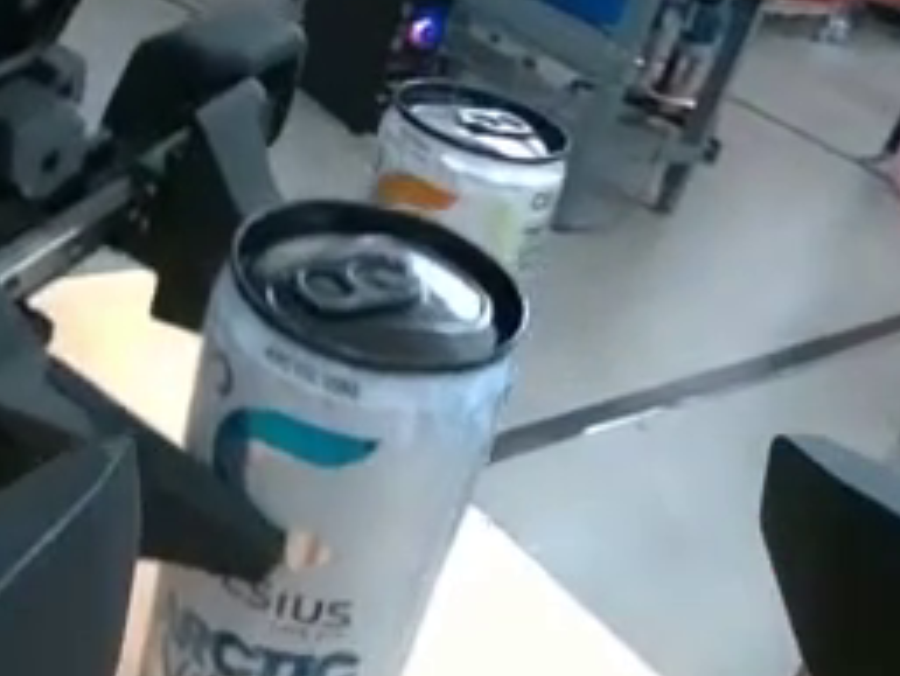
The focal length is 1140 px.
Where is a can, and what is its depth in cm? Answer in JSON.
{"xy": [474, 148], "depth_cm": 31.9}
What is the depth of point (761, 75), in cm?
547.3
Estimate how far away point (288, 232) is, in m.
0.217
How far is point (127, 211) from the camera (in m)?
0.263
